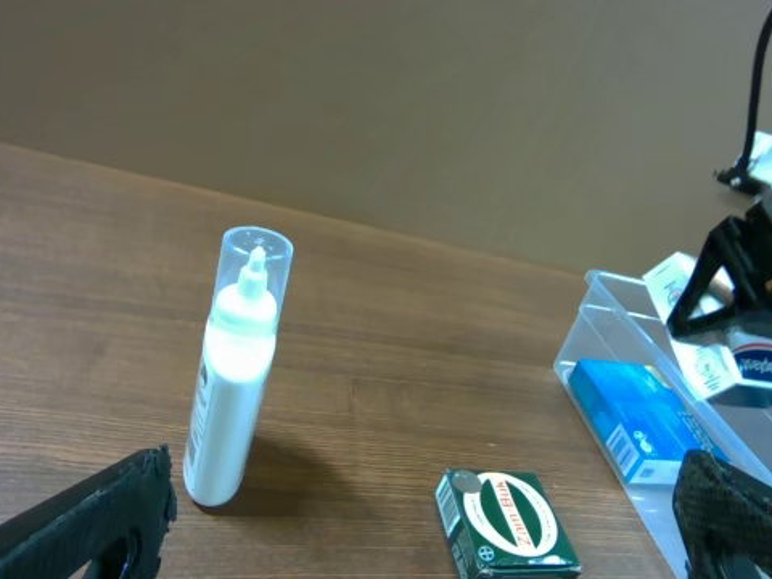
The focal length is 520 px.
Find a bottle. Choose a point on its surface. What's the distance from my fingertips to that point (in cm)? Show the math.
Where the fingertips would meet: at (422, 475), depth ≈ 9.5 cm
Bottle: at (238, 351), depth ≈ 21.9 cm
Forward = object depth - fingertip depth = 21.9 - 9.5 = 12.4 cm
Right of the fingertips ≈ -7.8 cm
Down from the fingertips ≈ -0.8 cm
Total distance = sqrt(forward^2 + right^2 + down^2) = sqrt(12.4^2 + (-7.8)^2 + (-0.8)^2) = 14.7 cm
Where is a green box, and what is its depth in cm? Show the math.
Position in the image: (499, 521)
Edges: (443, 524), (560, 524)
Apparent size = 560 - 443 = 117 px
Real size ≈ 6.6 cm
Distance from the camera = focal length * real size / apparent size = 520 * 6.6 / 117 = 29.3 cm
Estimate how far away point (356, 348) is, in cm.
41.7
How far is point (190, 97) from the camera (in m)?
0.52
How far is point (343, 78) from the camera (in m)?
0.53
